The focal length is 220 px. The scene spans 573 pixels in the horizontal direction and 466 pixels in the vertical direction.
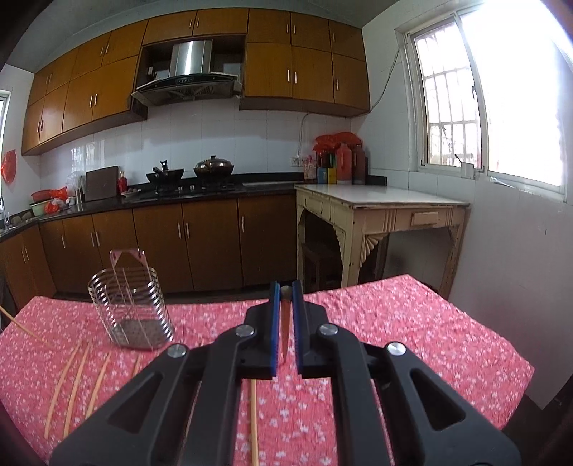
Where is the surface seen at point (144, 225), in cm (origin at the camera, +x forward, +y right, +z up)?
(126.4, -94.8, 5.8)

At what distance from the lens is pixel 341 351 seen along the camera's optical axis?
0.062 meters

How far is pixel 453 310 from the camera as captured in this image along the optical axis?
392 mm

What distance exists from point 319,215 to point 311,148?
119.2cm

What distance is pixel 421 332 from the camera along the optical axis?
34.7cm

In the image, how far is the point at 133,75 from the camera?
1059 millimetres

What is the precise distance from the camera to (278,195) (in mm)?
1454

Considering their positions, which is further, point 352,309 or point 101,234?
point 101,234

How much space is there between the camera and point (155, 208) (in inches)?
49.51

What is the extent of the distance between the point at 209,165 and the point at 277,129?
0.775m

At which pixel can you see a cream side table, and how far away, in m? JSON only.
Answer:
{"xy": [379, 215], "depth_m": 0.755}

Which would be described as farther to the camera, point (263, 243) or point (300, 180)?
point (300, 180)

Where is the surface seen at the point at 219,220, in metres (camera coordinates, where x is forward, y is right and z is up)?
(1.397, -0.435, 0.090)

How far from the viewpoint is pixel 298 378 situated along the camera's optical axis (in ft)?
0.914

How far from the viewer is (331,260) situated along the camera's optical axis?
3.817 ft

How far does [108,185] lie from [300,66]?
1962 millimetres

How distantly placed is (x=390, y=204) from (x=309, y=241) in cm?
70.5

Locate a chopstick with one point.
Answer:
[284, 334]

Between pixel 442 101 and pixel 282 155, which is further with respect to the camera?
pixel 282 155
